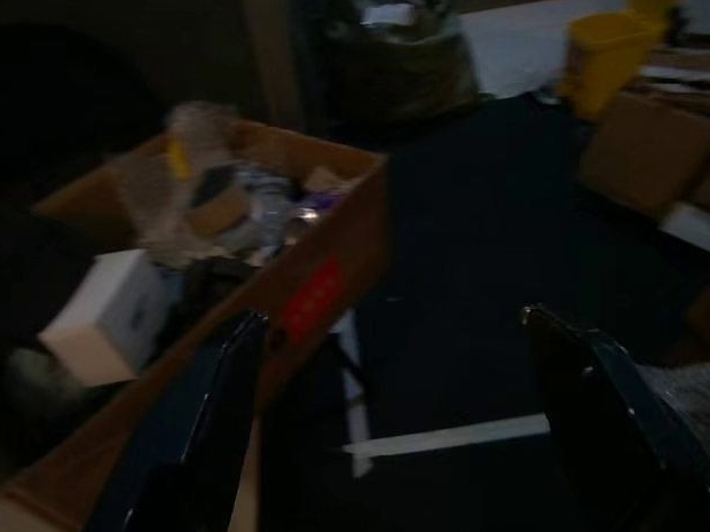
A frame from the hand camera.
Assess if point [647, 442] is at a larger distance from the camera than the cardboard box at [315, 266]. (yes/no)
No
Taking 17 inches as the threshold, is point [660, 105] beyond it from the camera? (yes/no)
Yes
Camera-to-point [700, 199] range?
38.7 inches
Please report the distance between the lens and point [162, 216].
23.0 inches
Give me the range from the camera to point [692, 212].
39.3 inches
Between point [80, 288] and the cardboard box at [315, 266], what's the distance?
8.4 inches
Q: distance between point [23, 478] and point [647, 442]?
15.0 inches
